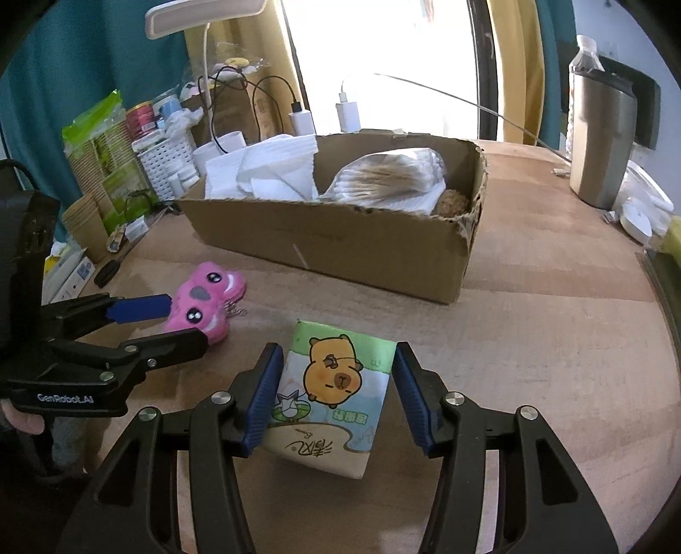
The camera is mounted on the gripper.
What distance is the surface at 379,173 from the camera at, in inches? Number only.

6.8

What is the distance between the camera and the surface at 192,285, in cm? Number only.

17.3

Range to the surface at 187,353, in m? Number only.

0.128

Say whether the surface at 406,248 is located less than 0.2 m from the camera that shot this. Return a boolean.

true

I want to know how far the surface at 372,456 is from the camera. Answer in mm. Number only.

105

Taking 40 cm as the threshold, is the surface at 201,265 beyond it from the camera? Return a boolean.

false

